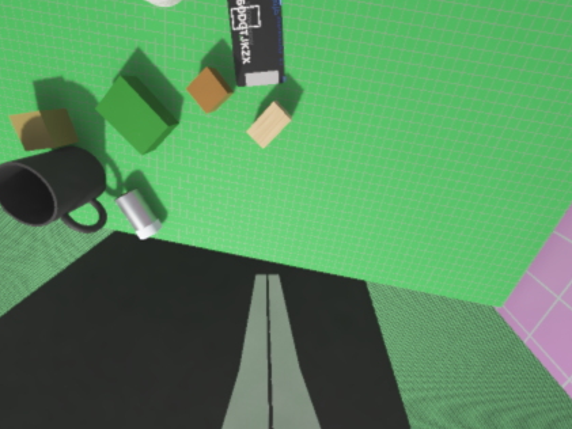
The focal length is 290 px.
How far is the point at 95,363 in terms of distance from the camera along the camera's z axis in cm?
56.0

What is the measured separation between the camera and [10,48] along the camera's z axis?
1.045ft

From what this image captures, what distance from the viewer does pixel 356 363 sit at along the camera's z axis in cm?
69.8

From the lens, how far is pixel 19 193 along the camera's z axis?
324 millimetres

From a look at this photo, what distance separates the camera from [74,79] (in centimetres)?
32.8

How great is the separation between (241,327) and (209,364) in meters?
0.127

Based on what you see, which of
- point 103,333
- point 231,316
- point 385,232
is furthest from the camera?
point 231,316

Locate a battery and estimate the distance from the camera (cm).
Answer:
(139,213), 36.0 cm

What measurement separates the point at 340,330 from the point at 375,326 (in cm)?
11.4

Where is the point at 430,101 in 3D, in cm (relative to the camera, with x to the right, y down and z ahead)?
(15.0, -11.9, 32.0)

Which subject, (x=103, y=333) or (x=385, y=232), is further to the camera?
(x=103, y=333)

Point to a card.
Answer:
[257, 35]

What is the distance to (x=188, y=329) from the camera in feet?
2.245

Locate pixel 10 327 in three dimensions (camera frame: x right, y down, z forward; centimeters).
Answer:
(-60.4, 24.9, 58.8)

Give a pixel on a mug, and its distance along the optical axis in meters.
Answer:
(65, 181), 0.309 meters

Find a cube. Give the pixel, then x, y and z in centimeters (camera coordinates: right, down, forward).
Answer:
(209, 90), at (-7.9, -12.7, 29.6)

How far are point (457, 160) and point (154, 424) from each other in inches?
24.49

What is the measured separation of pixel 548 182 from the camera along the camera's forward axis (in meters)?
0.347

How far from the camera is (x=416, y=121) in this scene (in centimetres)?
32.8

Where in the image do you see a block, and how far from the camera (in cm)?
[269,124], 30.7 cm

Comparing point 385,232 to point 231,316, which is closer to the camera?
point 385,232

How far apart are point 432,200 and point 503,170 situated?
7.7cm
